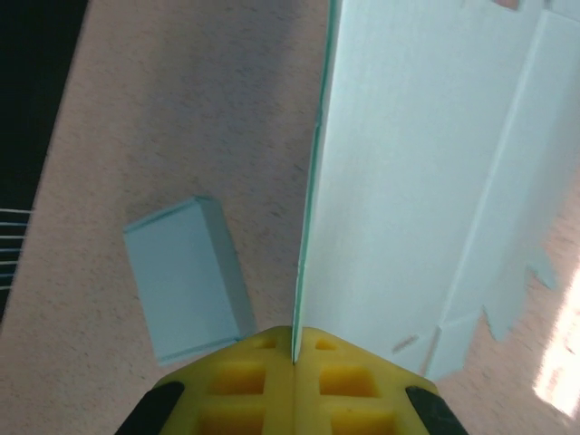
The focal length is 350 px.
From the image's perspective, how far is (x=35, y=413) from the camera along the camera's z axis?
1.542 feet

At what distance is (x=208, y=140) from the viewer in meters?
0.411

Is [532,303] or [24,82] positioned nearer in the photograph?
[532,303]

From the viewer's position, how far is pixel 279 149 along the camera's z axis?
0.384 m

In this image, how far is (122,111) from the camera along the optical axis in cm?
45.1

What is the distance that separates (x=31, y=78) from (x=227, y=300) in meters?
0.380

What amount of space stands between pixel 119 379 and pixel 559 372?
46.6 centimetres

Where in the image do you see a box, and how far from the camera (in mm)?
(187, 276), 363 mm

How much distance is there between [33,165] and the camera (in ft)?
1.558

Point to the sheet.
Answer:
(427,163)

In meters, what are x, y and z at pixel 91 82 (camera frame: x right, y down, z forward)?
(-0.266, -0.180, 0.469)

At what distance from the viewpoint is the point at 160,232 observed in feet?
1.227

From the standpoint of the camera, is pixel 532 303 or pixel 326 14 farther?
pixel 326 14

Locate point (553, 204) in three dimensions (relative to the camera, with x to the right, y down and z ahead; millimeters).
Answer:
(224, -11, 297)

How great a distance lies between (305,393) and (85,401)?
51.0 cm

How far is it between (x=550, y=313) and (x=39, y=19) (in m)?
0.639

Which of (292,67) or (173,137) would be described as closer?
(292,67)

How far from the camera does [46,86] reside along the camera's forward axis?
1.508 feet

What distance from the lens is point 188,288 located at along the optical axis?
1.185 feet
